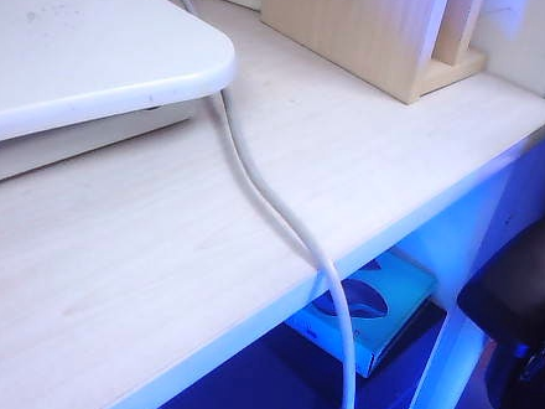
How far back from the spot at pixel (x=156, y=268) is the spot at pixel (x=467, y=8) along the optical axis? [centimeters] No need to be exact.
Roughly 17cm.
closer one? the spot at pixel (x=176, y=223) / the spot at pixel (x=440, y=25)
The spot at pixel (x=176, y=223).
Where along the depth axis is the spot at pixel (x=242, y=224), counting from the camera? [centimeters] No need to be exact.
Roughly 34cm.
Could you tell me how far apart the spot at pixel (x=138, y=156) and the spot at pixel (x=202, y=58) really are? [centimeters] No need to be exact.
Roughly 8cm.
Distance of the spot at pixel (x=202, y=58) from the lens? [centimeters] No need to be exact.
Roughly 39cm.
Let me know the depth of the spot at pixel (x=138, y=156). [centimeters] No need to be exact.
Roughly 39cm.
